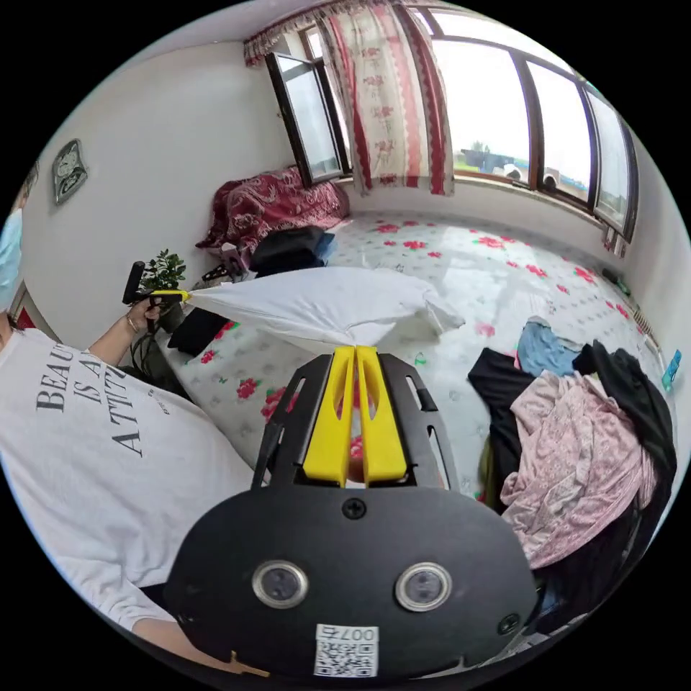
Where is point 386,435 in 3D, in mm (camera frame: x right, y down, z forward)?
(15, 30, 69)

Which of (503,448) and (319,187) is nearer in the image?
(503,448)

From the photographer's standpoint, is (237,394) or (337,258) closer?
(237,394)

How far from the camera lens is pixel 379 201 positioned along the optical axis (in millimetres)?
1582

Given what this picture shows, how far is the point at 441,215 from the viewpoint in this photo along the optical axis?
1.41m

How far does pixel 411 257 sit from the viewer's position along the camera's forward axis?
3.439 feet

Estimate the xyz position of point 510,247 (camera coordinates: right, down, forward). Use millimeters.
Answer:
(1151, -731, 1009)

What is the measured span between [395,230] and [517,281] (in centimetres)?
93.3

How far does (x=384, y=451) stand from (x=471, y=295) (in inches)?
36.60

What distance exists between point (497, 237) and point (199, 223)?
7.671 feet

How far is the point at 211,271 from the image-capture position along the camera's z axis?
133.1 centimetres

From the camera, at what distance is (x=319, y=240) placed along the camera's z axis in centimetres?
86.2

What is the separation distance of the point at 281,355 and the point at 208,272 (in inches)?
48.96

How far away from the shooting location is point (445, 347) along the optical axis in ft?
2.05

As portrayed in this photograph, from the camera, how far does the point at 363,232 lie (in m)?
1.41

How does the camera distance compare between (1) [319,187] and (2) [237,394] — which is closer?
(2) [237,394]

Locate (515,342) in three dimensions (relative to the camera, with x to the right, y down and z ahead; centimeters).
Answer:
(61.2, -3.6, 57.6)

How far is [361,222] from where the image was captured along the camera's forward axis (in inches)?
61.17

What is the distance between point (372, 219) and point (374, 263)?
0.87m

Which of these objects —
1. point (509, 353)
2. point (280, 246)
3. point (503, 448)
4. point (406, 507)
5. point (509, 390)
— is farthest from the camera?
point (280, 246)

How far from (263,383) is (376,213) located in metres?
1.81

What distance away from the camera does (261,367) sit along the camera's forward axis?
2.359 ft

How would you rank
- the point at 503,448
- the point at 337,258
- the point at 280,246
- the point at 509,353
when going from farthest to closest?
1. the point at 337,258
2. the point at 280,246
3. the point at 509,353
4. the point at 503,448
